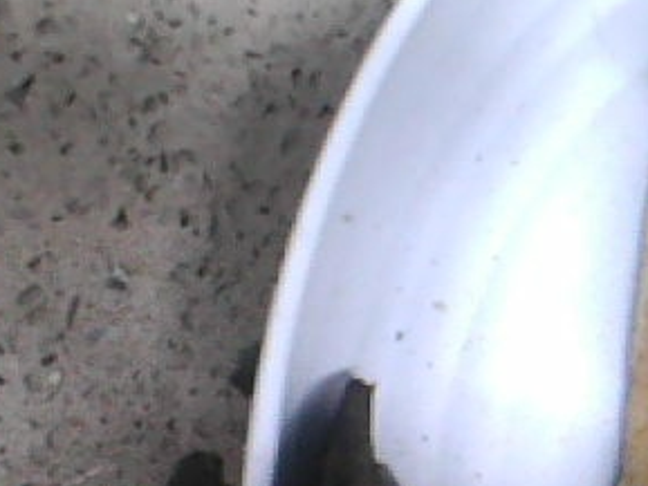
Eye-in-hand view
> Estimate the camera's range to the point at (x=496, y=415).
151 mm
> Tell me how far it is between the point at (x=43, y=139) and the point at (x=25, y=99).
5 mm
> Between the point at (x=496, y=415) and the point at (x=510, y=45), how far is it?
50 mm
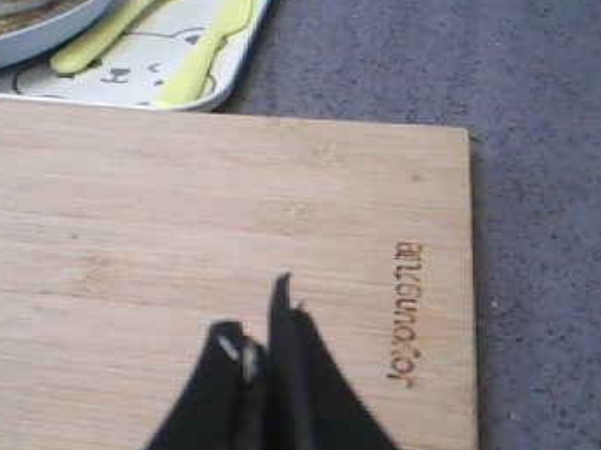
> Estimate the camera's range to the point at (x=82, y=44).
475 mm
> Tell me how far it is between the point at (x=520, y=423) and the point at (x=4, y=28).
332 mm
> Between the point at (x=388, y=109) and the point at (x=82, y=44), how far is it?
179 mm
